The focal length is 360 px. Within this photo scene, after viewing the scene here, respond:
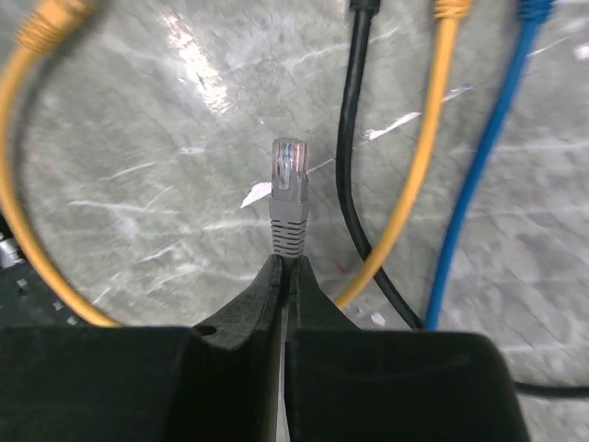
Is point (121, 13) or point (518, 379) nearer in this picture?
point (121, 13)

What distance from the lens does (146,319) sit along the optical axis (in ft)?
0.631

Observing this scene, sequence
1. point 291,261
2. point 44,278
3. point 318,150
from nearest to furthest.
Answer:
point 291,261
point 318,150
point 44,278

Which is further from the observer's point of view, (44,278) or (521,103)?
(44,278)

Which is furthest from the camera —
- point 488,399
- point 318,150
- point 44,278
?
point 44,278

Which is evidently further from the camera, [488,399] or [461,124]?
[461,124]

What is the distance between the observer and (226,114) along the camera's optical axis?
15.3 cm

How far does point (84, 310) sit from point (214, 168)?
10.6cm

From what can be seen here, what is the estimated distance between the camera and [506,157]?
15.3 cm

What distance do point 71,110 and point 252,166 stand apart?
0.082 m

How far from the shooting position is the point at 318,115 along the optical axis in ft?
0.497

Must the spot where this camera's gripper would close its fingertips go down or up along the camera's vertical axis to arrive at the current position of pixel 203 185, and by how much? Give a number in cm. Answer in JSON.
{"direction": "up", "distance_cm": 3.4}

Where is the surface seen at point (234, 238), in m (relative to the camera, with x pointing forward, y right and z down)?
(0.173, -0.032, 0.009)

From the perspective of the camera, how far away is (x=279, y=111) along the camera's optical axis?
0.152 meters

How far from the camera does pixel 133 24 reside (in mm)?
143

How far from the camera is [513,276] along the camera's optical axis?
17.2 cm

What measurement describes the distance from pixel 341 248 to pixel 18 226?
15.4 cm

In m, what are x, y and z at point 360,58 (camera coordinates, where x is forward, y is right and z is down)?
(0.130, 0.021, -0.058)

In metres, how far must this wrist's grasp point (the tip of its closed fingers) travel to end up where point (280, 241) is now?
0.018

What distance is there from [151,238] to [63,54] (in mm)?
86

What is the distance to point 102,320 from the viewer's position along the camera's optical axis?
190mm

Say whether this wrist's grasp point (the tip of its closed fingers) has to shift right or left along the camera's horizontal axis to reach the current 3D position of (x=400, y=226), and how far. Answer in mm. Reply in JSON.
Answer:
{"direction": "right", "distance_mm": 48}

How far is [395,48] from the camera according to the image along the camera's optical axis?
14.1cm

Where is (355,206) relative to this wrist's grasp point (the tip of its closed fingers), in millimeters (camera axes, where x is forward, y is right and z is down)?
(15, 30, -24)

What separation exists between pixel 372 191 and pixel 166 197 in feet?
0.310

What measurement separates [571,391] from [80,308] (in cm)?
26.3

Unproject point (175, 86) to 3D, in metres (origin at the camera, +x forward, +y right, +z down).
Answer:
(0.150, -0.053, -0.056)
